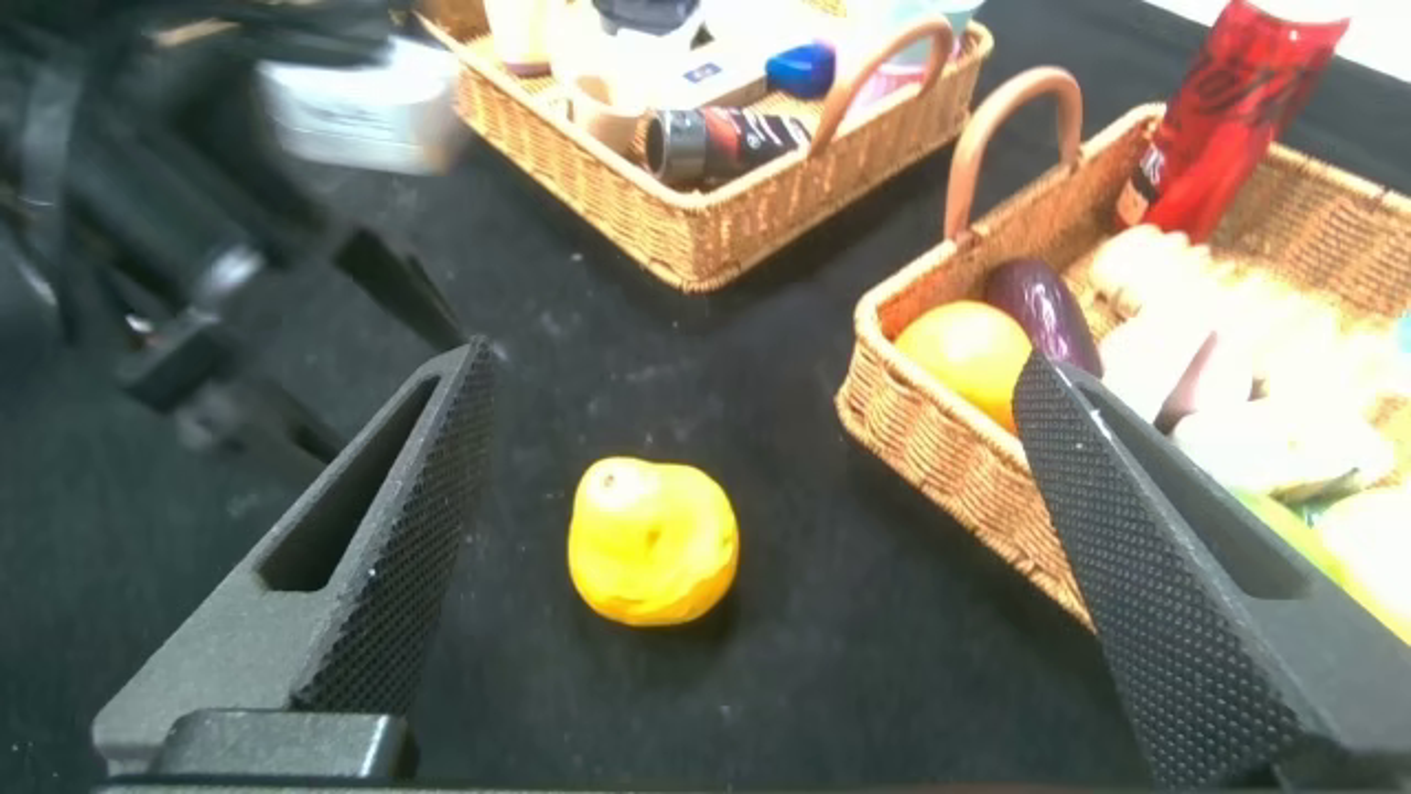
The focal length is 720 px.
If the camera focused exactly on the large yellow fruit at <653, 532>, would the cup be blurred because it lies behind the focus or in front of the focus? Behind the focus.
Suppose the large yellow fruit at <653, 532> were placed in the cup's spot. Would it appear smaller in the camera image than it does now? Yes.
